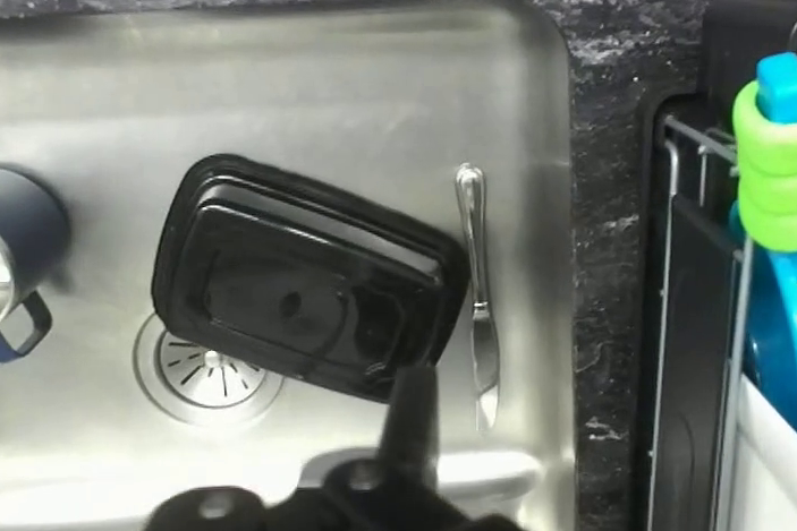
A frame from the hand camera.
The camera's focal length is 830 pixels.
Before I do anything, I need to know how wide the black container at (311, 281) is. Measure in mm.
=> 147 mm
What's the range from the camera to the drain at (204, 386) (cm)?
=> 67.4 cm
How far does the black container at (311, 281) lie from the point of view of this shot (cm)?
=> 59.4 cm
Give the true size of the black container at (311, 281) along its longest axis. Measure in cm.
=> 22.1 cm
